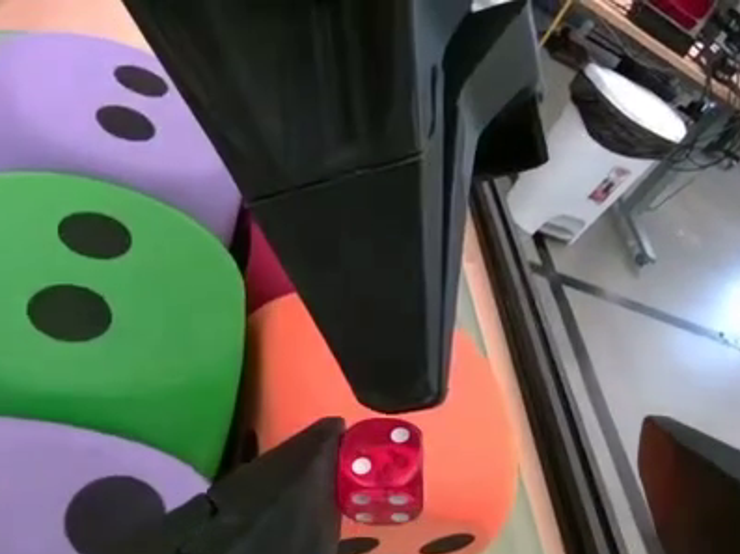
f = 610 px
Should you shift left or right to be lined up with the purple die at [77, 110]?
From what I can see, left.
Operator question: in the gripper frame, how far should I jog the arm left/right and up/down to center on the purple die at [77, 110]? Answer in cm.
Go 12 cm left and 6 cm up.
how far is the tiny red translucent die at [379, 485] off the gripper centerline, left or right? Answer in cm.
Close to 2 cm left.
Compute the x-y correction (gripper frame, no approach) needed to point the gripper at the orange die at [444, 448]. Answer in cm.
Move 1 cm left and 3 cm down.
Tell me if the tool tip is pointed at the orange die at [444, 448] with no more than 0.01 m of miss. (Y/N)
N
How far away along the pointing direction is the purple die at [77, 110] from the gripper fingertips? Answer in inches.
It's 4 in.
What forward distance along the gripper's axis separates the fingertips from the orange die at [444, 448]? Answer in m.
Roughly 0.05 m.
